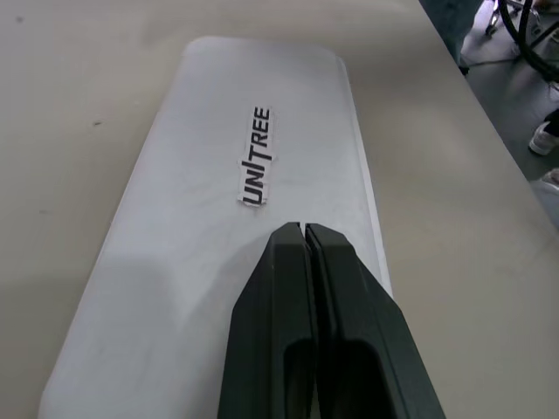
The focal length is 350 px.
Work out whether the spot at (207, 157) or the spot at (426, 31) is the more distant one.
The spot at (426, 31).
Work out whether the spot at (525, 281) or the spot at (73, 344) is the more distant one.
The spot at (525, 281).
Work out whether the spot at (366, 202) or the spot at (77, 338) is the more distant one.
The spot at (366, 202).
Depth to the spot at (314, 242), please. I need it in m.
0.079 m.
